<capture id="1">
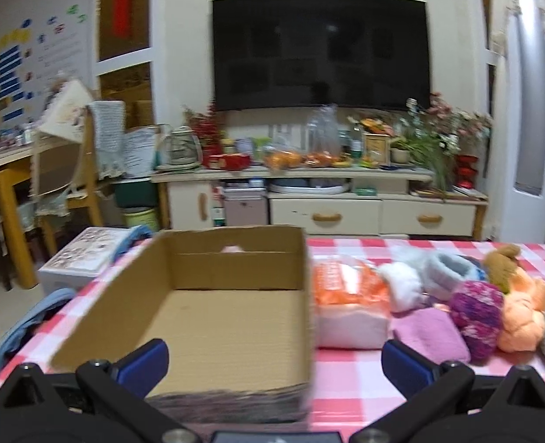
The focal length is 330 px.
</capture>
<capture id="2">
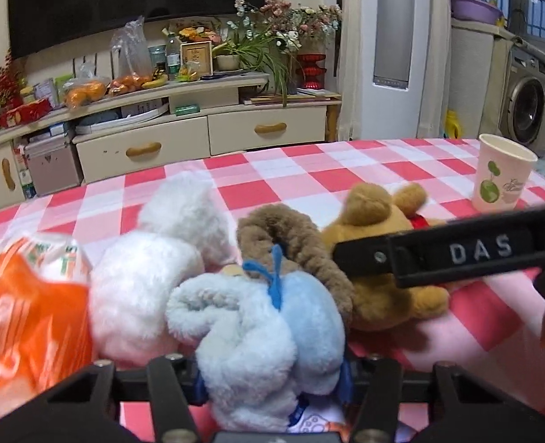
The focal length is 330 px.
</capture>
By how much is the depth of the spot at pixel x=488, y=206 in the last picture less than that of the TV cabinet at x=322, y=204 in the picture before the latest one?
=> 1.16 m
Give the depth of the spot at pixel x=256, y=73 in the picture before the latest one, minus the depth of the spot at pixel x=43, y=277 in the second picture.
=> 1.40 m
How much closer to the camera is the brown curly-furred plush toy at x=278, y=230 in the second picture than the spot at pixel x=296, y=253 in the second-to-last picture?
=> 0.27 m
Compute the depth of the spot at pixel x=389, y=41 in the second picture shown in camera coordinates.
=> 1.16 m
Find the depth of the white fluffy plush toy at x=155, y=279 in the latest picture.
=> 0.15 m
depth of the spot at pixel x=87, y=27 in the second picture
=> 1.01 m
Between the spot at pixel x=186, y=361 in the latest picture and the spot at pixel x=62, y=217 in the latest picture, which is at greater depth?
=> the spot at pixel x=62, y=217 in the latest picture
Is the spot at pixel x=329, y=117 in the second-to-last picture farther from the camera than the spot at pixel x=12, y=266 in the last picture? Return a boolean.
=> true
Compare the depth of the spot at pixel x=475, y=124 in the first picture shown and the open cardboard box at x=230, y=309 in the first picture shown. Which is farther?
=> the spot at pixel x=475, y=124 in the first picture shown
